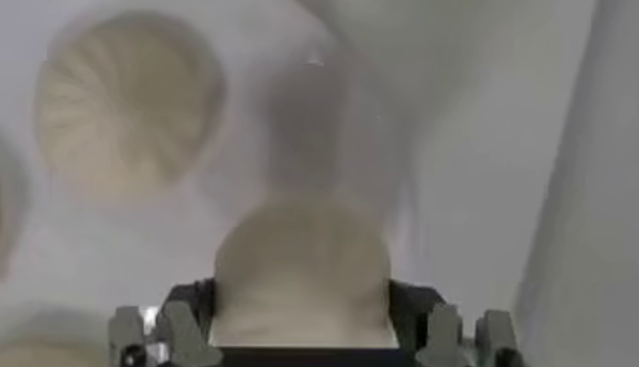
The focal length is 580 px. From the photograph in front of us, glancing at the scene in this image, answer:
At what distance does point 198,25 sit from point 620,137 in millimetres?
261

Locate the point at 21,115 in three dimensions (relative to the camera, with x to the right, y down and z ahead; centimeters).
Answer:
(-13.8, -3.2, 25.5)

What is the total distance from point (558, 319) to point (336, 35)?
0.22 metres

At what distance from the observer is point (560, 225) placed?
1.238 ft

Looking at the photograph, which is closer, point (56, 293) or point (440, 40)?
point (56, 293)

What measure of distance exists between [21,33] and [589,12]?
1.118 ft

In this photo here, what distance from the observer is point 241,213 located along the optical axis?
29.9cm

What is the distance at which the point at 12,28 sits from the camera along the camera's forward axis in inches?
9.66

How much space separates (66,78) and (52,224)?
6.9 centimetres

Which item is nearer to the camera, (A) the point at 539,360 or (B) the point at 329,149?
(B) the point at 329,149

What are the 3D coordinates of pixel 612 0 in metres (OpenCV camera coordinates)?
(0.191, -0.120, 0.387)

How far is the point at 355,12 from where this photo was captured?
1.049 feet

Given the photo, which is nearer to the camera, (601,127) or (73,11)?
(73,11)

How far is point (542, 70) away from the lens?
371mm

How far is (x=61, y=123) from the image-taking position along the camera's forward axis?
0.851 feet

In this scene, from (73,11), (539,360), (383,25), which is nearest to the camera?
(73,11)

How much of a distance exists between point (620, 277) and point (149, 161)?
10.57 inches

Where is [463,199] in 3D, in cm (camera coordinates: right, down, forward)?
(8.6, 1.0, 35.4)

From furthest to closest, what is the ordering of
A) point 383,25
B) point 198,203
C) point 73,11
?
point 383,25
point 198,203
point 73,11

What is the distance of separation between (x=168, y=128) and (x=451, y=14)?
0.18 meters

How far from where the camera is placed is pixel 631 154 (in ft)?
1.16

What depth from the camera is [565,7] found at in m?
0.38

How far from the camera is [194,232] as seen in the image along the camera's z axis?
291 millimetres
